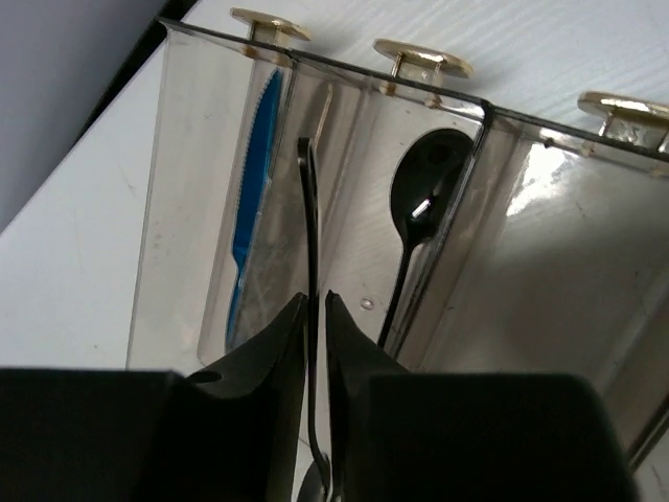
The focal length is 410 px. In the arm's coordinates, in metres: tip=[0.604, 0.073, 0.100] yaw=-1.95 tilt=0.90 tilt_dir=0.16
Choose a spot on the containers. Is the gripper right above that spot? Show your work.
Containers: pixel (187, 157)
Where the gripper would land: (403, 271)
Gap right in the image ≈ -0.124 m
Gap up in the image ≈ 0.060 m
Image right, in the arm's axes = (cos(yaw), sin(yaw)) = (cos(-1.95), sin(-1.95)) = (-0.370, -0.929)
Image up, in the arm's axes = (-sin(yaw), cos(yaw)) = (0.929, -0.370)
Move = gap right · image right + gap up · image up = -0.124 · (-0.370, -0.929) + 0.060 · (0.929, -0.370) = (0.102, 0.093) m
Target = tip + move = (0.604, 0.073) + (0.102, 0.093) = (0.706, 0.166) m
Distance to move = √(0.102² + 0.093²) = 0.138 m
Lined up (within 0.02 m)? 0.138 ≥ 0.02, so no
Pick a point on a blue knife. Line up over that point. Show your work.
Blue knife: pixel (251, 199)
Where the gripper would land: (403, 271)
Gap right in the image ≈ -0.100 m
Gap up in the image ≈ 0.035 m
Image right, in the arm's axes = (cos(yaw), sin(yaw)) = (cos(-1.95), sin(-1.95)) = (-0.370, -0.929)
Image up, in the arm's axes = (-sin(yaw), cos(yaw)) = (0.929, -0.370)
Move = gap right · image right + gap up · image up = -0.100 · (-0.370, -0.929) + 0.035 · (0.929, -0.370) = (0.070, 0.080) m
Target = tip + move = (0.604, 0.073) + (0.070, 0.080) = (0.674, 0.153) m
Distance to move = √(0.070² + 0.080²) = 0.106 m
Already lined up (within 0.02 m)? 0.106 ≥ 0.02, so no
